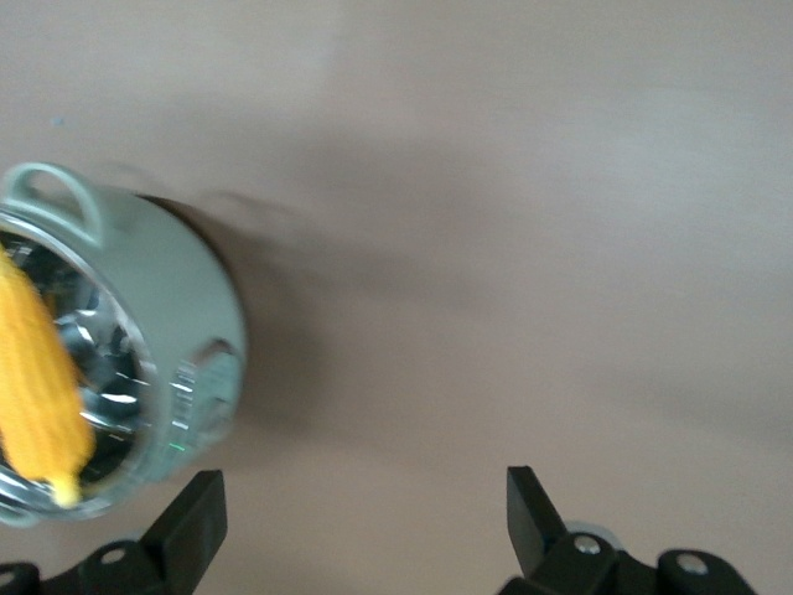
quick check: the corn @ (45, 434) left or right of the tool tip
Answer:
Left.
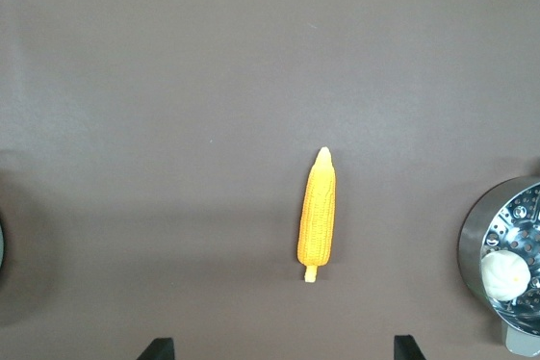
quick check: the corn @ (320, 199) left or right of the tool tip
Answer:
Right.
